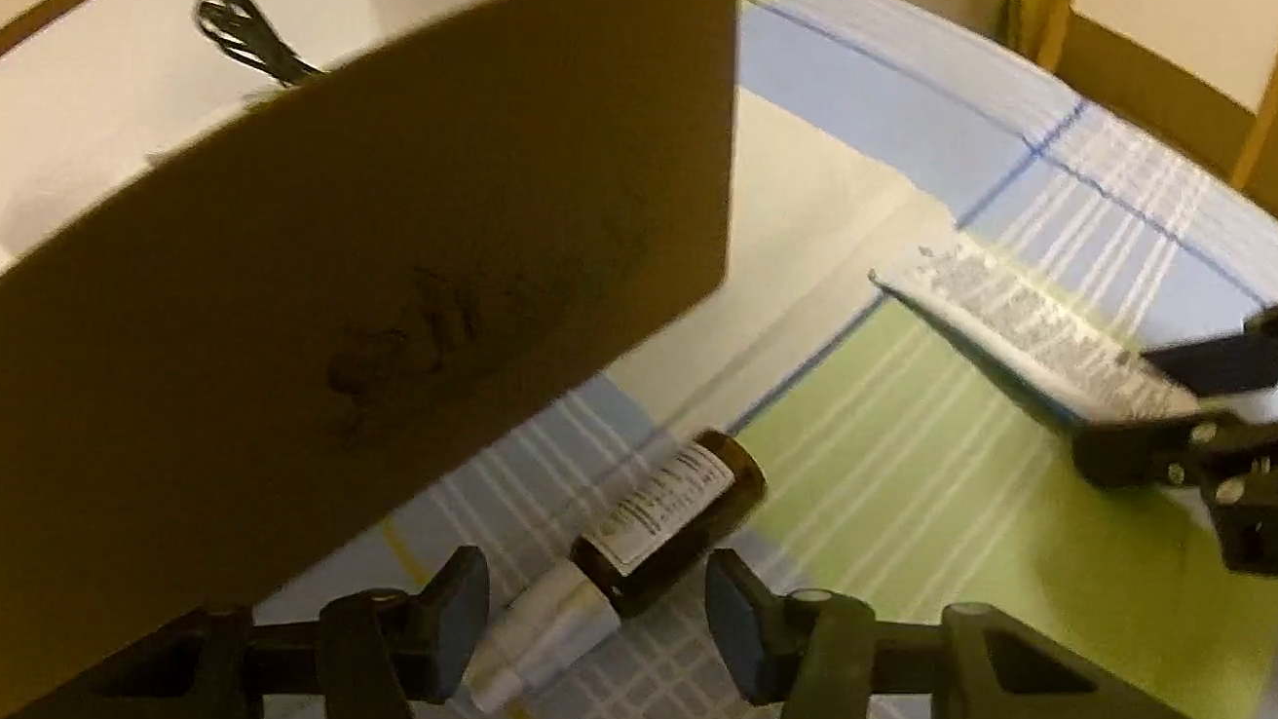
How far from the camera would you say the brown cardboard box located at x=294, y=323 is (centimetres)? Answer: 13.0
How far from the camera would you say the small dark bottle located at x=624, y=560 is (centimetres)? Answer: 15.6
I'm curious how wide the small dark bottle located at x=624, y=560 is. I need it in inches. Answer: 0.9
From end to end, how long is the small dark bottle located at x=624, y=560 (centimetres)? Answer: 8.4
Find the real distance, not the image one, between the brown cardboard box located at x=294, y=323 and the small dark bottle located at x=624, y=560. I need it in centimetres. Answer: 8.5
